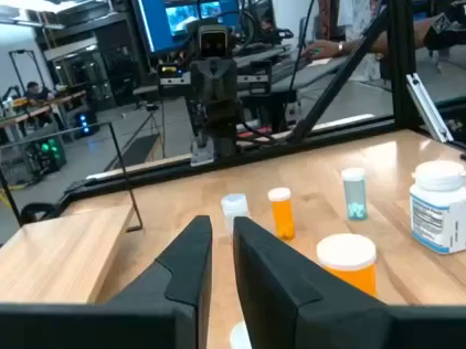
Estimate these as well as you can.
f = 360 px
Which way should a wrist camera swing, left or right, to re-center its view from the bottle at (x=440, y=193) to the white cap at (x=346, y=252)?
Left
If the camera had to dodge the white cap at (x=346, y=252), which way should it dodge, left or right?
Left
If a scanner read this picture from top to bottom, which of the bottle at (x=440, y=193) or the white cap at (x=346, y=252) would get scanned last?
The white cap
